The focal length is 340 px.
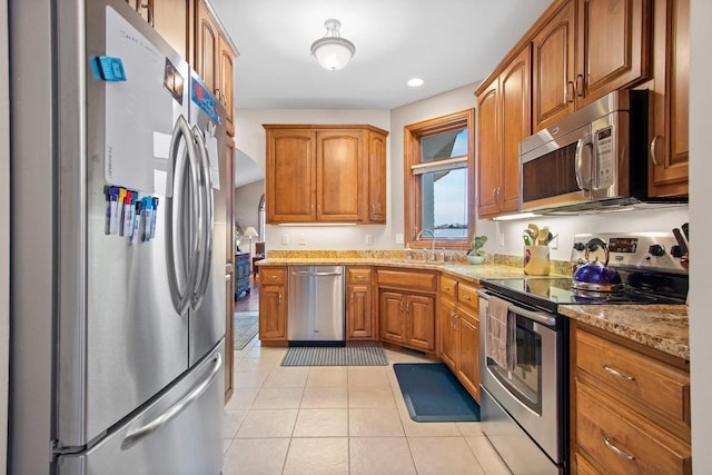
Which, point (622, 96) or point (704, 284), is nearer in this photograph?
point (704, 284)

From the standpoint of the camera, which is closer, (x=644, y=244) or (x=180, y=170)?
(x=180, y=170)

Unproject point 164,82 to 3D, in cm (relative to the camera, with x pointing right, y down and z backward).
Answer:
(-59, -47, -103)

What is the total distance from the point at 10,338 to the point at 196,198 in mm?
578

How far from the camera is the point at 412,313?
3205 mm

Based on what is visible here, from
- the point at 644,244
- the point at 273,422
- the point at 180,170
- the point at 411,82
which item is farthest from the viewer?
the point at 411,82

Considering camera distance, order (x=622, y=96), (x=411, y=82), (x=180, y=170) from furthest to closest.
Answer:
(x=411, y=82)
(x=622, y=96)
(x=180, y=170)

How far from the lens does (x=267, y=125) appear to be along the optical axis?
369cm

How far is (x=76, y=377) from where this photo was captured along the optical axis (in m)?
0.75

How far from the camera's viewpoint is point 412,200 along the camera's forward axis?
387 centimetres

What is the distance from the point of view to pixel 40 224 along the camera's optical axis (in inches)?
29.7

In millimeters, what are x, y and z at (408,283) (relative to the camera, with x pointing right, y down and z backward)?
(504, 435, -3213)

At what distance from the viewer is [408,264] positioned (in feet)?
10.6

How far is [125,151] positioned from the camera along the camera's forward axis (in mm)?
862

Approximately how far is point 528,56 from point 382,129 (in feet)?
6.66

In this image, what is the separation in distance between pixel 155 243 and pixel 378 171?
3.12m

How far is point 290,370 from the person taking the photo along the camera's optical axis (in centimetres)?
290

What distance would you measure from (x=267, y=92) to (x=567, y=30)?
9.12 feet

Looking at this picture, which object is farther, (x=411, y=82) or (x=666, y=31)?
(x=411, y=82)

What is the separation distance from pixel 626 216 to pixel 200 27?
2467 mm

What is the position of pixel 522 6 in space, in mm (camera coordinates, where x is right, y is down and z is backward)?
(1101, -1532, -2229)

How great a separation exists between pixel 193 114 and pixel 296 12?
155 centimetres

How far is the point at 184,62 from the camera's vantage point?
1.19 metres
